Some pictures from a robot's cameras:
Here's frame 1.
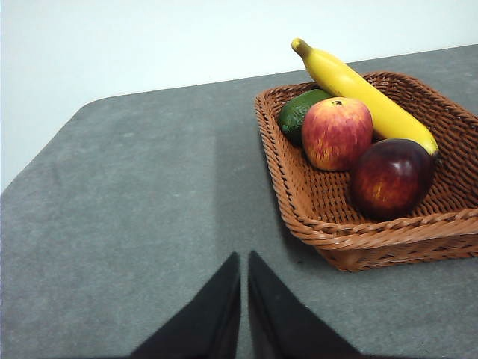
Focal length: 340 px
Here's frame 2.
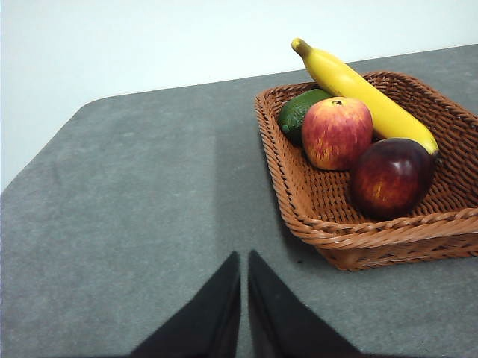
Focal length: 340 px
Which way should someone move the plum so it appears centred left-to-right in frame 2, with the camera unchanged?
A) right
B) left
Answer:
B
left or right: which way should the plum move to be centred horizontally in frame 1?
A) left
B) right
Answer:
A
